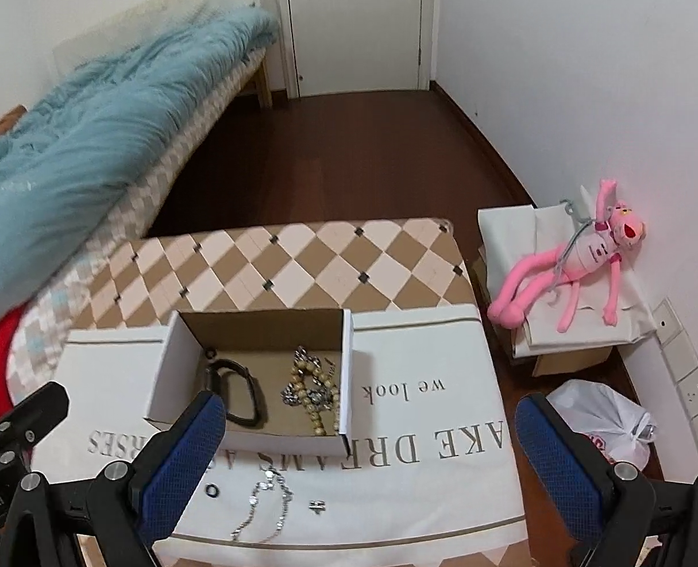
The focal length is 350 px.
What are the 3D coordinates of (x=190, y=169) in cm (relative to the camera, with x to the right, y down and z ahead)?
(-78.9, -56.7, 156.9)

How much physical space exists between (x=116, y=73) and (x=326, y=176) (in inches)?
50.74

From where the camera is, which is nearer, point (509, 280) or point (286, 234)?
point (286, 234)

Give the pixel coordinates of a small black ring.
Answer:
[209,353]

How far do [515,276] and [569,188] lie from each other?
1.398ft

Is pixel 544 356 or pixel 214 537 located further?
pixel 544 356

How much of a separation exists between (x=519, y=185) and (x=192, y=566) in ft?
4.636

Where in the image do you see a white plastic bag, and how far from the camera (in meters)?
[608, 427], 0.523 meters

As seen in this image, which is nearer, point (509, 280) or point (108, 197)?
point (108, 197)

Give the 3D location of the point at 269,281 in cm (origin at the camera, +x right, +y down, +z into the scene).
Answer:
(-10.1, -0.3, 44.6)

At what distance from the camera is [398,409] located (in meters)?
0.327

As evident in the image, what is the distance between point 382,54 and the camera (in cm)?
189.8

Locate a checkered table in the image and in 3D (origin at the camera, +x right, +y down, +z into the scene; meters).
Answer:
[315,260], at (-0.044, -0.030, 0.465)

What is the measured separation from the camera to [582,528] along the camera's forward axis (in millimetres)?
55

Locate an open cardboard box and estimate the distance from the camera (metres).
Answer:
(166,369), 0.302 metres

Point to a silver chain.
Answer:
(284,506)

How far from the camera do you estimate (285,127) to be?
1.784m

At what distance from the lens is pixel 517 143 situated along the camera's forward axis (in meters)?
1.162

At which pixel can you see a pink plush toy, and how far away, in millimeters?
(579, 260), 688 millimeters

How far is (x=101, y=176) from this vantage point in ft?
1.638

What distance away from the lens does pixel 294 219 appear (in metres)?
1.251

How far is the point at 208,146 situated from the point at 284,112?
0.513 metres

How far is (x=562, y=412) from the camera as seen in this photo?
2.039 ft
